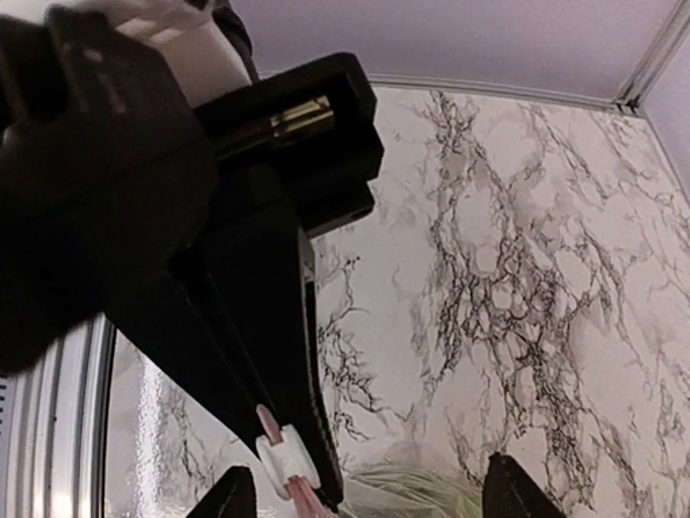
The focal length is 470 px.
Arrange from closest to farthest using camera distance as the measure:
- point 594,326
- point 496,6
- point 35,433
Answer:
point 35,433 → point 594,326 → point 496,6

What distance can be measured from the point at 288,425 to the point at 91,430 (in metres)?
0.334

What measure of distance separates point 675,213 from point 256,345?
0.636 m

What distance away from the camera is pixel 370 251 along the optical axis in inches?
17.85

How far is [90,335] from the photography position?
38.6 centimetres

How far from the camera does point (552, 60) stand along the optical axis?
0.614 m

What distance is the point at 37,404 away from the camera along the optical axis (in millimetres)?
347

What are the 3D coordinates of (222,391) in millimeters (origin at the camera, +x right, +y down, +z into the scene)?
(-28, 30, 100)

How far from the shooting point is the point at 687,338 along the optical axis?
1.430ft

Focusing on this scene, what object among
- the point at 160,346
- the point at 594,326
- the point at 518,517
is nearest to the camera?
the point at 518,517

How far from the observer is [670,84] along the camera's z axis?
22.59 inches

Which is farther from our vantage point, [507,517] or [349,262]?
[349,262]

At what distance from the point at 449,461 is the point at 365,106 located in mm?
341

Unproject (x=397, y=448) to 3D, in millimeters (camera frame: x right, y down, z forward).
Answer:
(43, 157, 366)

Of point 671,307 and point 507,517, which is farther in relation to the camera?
point 671,307

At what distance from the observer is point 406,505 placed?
0.343 metres

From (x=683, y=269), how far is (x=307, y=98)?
1.897 feet

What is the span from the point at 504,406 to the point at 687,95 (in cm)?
54.9

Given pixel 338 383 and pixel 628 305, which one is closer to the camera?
pixel 338 383

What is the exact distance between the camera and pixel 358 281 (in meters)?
0.437

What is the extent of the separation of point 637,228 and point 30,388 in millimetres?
688

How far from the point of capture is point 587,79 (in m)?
0.645

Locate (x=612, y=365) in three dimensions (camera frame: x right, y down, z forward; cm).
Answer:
(27.0, 10.9, 41.4)
